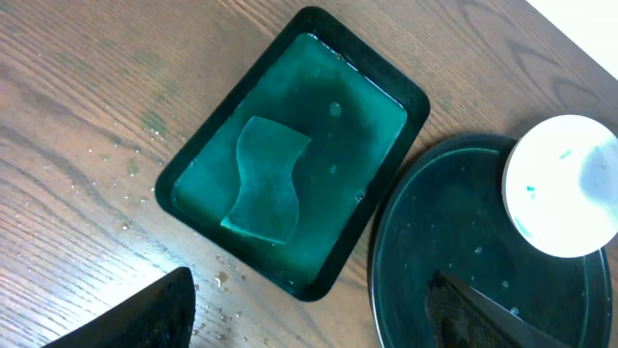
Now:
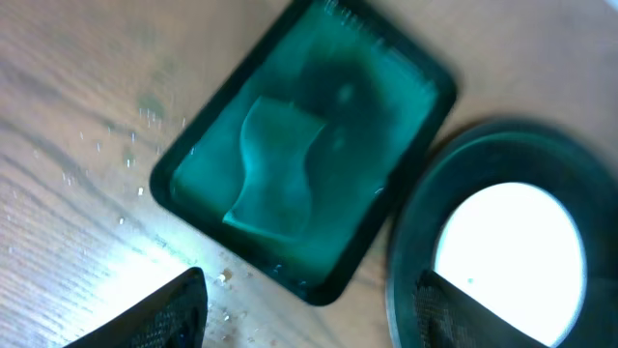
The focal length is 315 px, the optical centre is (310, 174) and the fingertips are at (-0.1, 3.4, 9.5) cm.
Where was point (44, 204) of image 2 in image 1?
[54, 213]
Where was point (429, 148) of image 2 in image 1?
[403, 161]
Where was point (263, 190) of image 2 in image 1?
[256, 197]
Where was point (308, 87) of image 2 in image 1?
[294, 107]
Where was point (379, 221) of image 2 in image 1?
[361, 226]
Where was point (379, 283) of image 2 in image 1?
[362, 283]
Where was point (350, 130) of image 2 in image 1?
[332, 145]
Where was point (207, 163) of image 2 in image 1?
[205, 174]
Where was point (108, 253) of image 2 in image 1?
[112, 258]
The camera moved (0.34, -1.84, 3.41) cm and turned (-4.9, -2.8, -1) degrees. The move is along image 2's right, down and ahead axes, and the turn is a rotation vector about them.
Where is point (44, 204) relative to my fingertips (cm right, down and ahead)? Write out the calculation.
Match in image 1: (54, 213)
Lens distortion: small
Corrected for the turn = (54, 213) rotated by (4.9, 2.8, 1) degrees = (80, 181)
Parallax in x = 80 - 44 = 36 px
Pixels from centre = 80 - 310 = -230 px
Depth = (focal length * move right - pixels from centre * move ahead) / parallax = (315 * 0.34 - (-230) * 3.41) / 36 = (107.1 - (-784.3)) / 36 = 891.4 / 36 = 24.8 cm
Right of the camera ≈ -21.3 cm
Down from the camera ≈ 2.4 cm
Offset = (right, down, depth) - fingertips = (-21.3, 2.4, 24.8) - (-0.1, 3.4, 9.5) = (-21.2, -1.0, 15.3) cm
If I closed now, would that point be between the fingertips? no
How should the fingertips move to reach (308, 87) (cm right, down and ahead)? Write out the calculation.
Match in image 1: (294, 107)
Lens distortion: small
Corrected for the turn = (294, 107) rotated by (4.9, 2.8, 1) degrees = (311, 78)
Parallax in y = 78 - 87 = -9 px, too small to triangulate
Depth ≈ 31.6 cm
Right of the camera = (x - centre x) * depth / focal length = (308 - 310) * 31.6 / 315 = -0.2 cm
Down from the camera = (y - centre y) * depth / focal length = (87 - 174) * 31.6 / 315 = -8.7 cm
Offset = (right, down, depth) - fingertips = (-0.2, -8.7, 31.6) - (-0.1, 3.4, 9.5) = (-0.1, -12.1, 22.1) cm
If I closed now, would that point be between the fingertips? no
